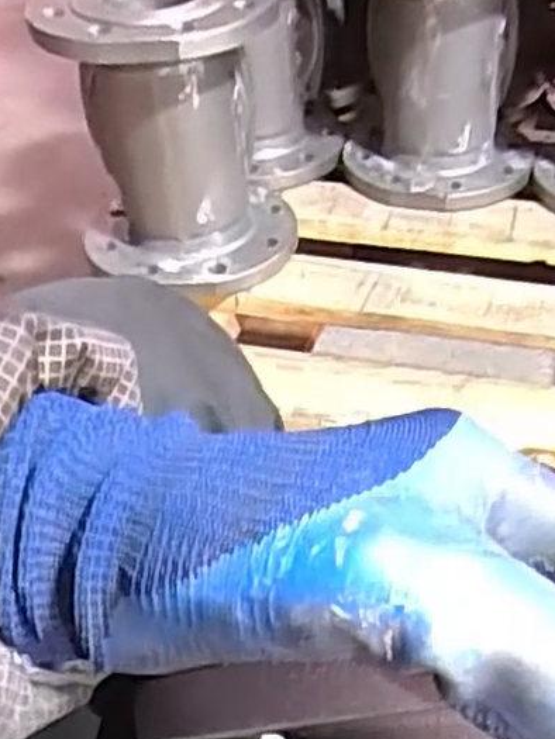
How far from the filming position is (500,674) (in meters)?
0.159

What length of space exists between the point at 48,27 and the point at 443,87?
357mm

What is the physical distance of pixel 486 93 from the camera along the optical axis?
2.952 feet

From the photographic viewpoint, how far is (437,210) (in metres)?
0.925

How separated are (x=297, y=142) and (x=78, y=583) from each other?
2.769 feet

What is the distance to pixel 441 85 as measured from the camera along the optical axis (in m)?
0.905

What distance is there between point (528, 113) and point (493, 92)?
18.2cm

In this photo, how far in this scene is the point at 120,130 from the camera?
0.815 m

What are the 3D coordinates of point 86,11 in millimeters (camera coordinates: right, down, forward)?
(-141, -264, 757)

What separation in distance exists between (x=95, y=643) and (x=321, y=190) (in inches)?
31.65

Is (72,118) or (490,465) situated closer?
(490,465)

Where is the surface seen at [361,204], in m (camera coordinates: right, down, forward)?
(0.082, -0.158, 0.944)

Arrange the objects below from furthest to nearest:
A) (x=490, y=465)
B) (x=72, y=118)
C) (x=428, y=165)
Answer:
(x=72, y=118) > (x=428, y=165) > (x=490, y=465)

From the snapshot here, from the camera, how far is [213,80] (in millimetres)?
777

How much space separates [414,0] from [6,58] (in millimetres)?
1024

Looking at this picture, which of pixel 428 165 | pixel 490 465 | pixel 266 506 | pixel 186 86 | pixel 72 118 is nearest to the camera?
pixel 266 506

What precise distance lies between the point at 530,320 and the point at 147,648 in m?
0.642

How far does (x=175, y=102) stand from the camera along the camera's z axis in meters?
0.773

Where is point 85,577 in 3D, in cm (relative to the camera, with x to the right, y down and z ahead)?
(-3.9, 4.2, 19.0)

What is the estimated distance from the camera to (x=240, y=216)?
2.808ft

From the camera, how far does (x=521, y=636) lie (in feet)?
0.527

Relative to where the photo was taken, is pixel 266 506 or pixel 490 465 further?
pixel 490 465
